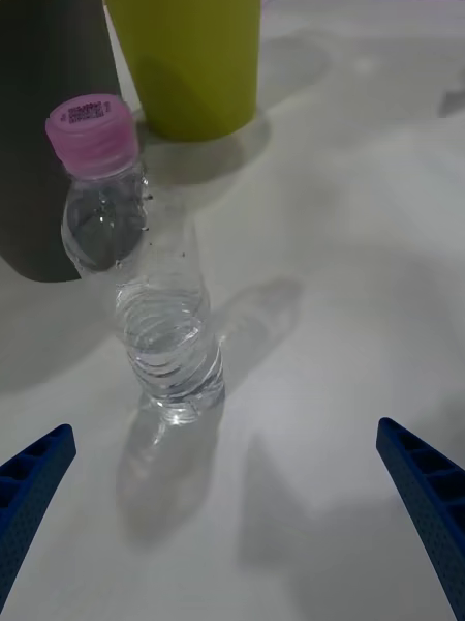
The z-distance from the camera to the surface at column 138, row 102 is 59.9 centimeters.
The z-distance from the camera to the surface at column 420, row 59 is 61.9 centimeters.
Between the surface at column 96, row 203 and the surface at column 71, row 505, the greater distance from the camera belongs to the surface at column 71, row 505.
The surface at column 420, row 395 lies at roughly 29.9 centimeters from the camera.
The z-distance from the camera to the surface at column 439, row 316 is 34.0 centimeters.
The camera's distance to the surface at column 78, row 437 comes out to 30.4 centimeters.
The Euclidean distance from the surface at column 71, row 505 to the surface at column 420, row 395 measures 26.0 centimeters.
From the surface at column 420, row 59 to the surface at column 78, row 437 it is 69.8 centimeters.
